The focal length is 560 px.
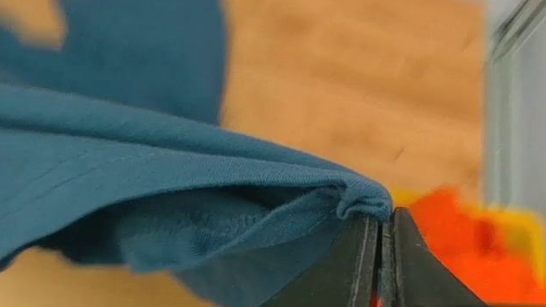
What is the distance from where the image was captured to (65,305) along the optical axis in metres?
0.492

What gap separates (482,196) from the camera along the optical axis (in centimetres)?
60.8

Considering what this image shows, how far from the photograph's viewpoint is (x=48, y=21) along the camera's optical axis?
61.4 centimetres

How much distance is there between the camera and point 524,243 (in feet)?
1.718

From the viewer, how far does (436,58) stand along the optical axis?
690 millimetres

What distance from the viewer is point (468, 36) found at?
715 millimetres

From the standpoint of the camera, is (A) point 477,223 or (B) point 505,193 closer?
(A) point 477,223

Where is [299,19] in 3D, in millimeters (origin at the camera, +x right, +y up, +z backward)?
(34, 160, -677)

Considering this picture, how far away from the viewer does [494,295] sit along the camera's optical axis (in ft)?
1.439

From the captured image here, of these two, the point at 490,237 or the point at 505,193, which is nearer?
the point at 490,237

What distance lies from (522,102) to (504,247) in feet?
0.870

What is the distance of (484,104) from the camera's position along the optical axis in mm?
711

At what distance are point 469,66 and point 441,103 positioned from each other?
0.081m

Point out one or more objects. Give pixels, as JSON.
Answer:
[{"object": "bunched hem", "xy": [351, 196]}]

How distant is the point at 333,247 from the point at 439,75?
61.1cm

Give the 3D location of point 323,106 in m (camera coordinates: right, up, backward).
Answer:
(0.059, 0.052, -0.626)

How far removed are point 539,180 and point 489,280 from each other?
0.225m

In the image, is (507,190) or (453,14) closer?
(507,190)
